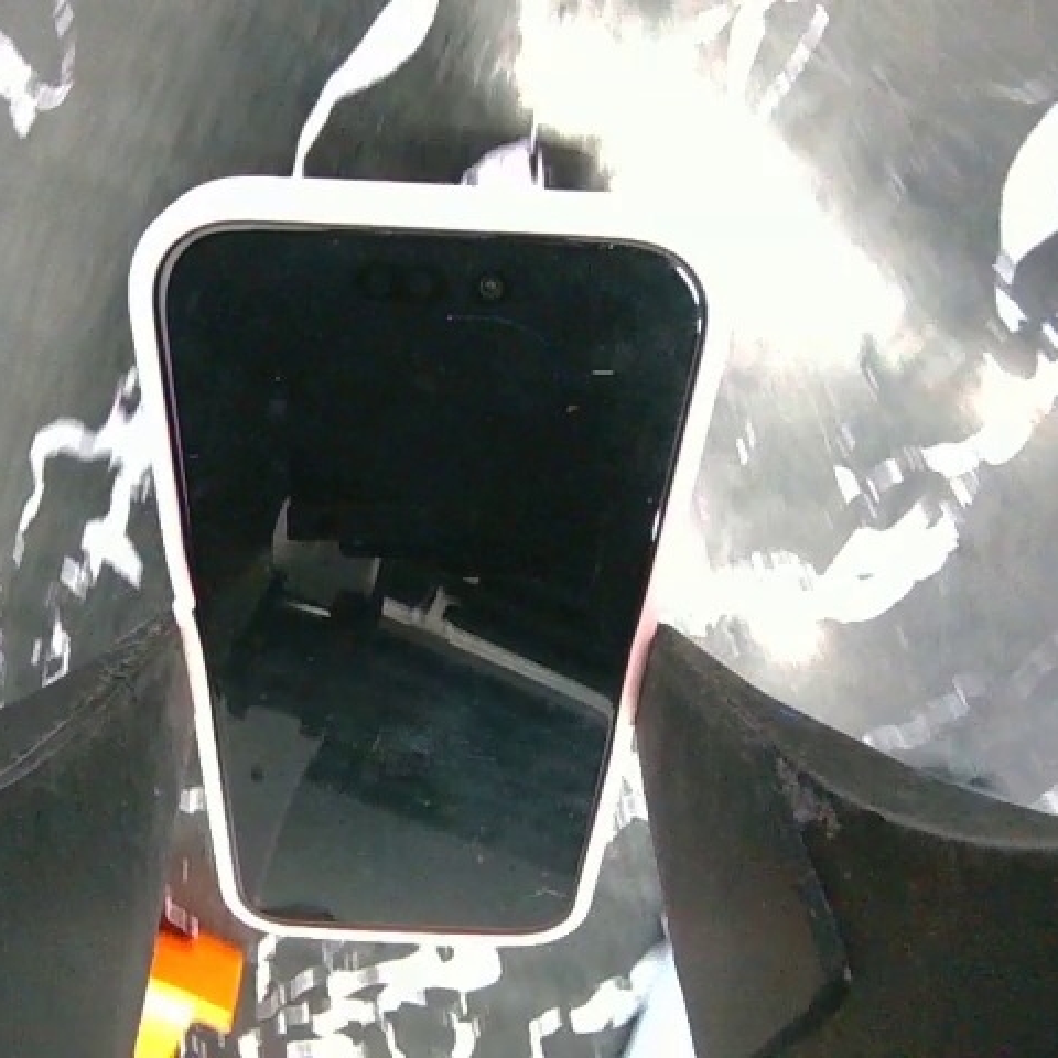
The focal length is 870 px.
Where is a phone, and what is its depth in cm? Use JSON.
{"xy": [433, 397], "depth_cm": 11.4}
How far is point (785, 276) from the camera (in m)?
0.141
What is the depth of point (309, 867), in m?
0.161
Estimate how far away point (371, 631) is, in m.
0.134
